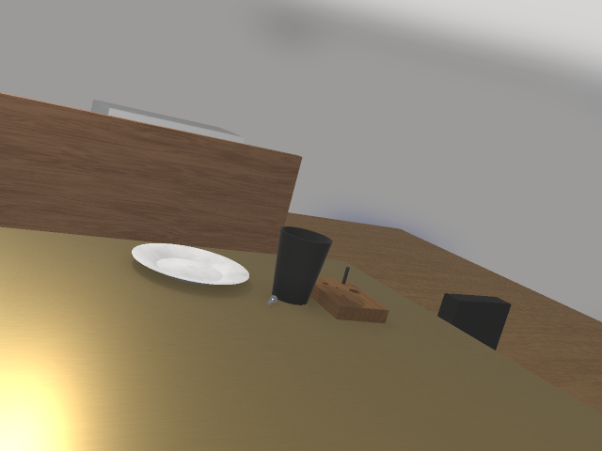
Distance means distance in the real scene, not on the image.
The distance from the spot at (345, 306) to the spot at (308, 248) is 0.10 m.
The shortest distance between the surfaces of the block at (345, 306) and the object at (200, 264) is 0.10 m.
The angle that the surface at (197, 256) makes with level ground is 17 deg.
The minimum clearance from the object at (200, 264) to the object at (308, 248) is 0.04 m.
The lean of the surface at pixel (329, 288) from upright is 88 deg.
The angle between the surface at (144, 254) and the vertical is 76 deg.
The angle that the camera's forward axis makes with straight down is 79 deg.
